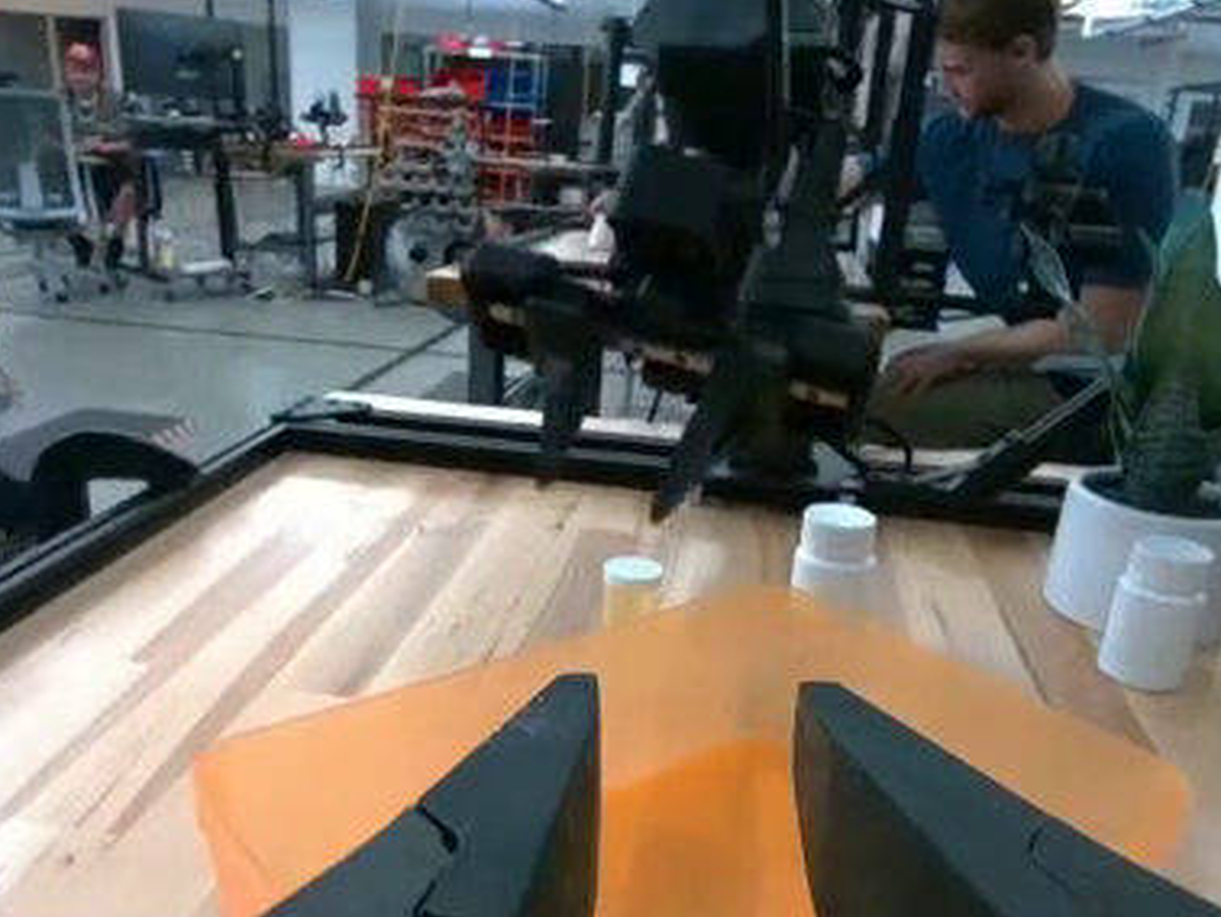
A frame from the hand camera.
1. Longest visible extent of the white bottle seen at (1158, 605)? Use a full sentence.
The length of the white bottle seen at (1158, 605) is about 7.7 cm.
